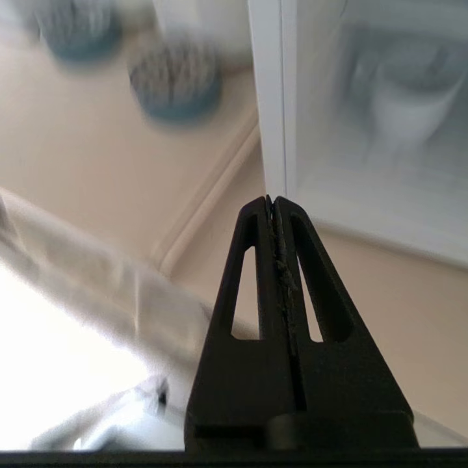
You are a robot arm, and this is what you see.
<question>Determine the physical width of the cup @ (420,72).</question>
<answer>Probably around 8.1cm.</answer>
<question>What is the longest measurement of the cup @ (420,72)?</question>
<answer>My estimate is 12.4cm.</answer>
